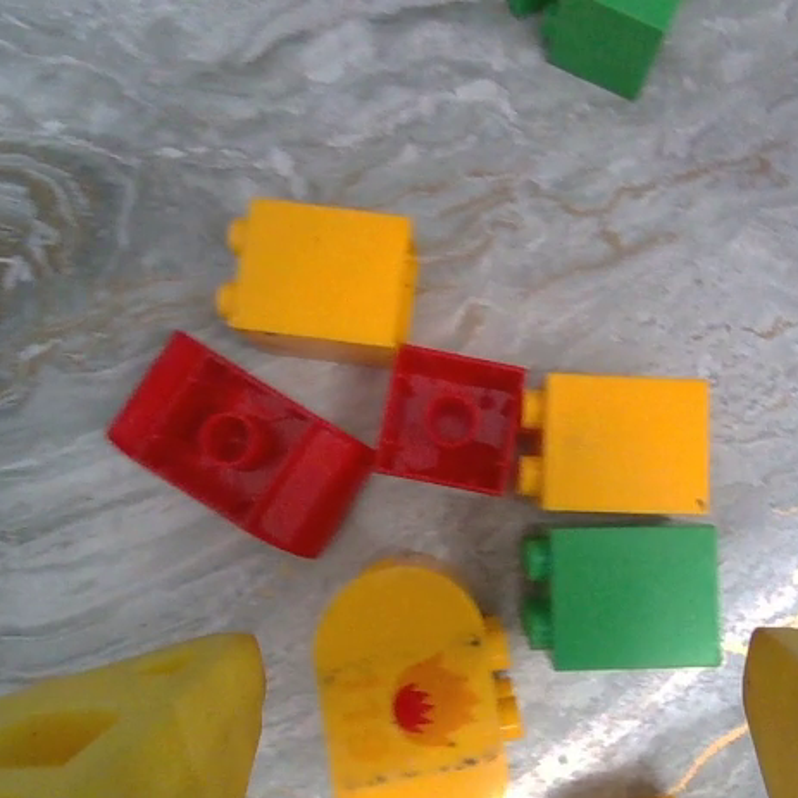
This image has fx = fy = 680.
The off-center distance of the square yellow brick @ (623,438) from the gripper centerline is 3 centimetres to the right.
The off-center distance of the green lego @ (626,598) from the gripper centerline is 3 centimetres to the right.
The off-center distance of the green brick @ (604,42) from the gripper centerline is 3 centimetres to the right.
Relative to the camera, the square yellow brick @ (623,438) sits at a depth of 16 centimetres.
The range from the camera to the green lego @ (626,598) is 15 centimetres.
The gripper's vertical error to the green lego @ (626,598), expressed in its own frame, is 3 centimetres down.
